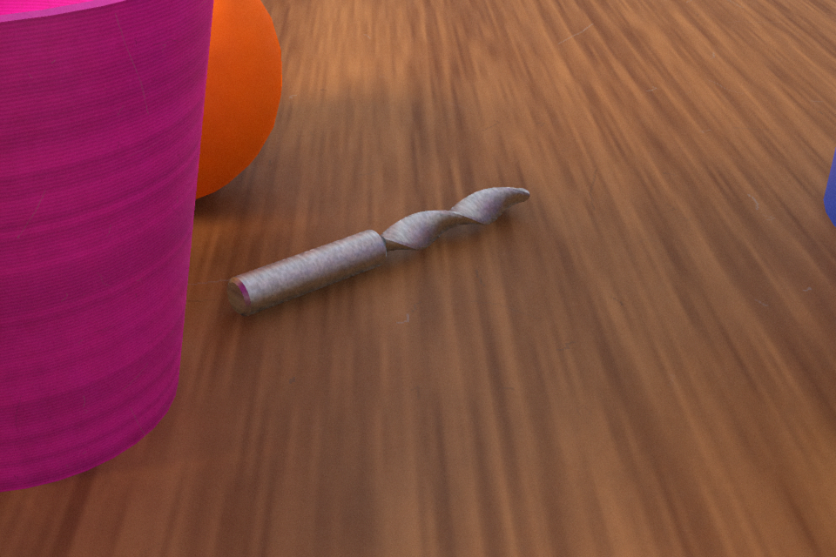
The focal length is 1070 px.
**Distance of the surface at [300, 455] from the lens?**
7.2 in

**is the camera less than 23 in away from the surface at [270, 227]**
yep

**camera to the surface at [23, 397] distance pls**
6.4 in

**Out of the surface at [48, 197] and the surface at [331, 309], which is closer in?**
the surface at [48, 197]

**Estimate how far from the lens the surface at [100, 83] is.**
5.6 in

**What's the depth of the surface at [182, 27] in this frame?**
6.0 in

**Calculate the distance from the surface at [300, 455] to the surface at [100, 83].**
2.9 in

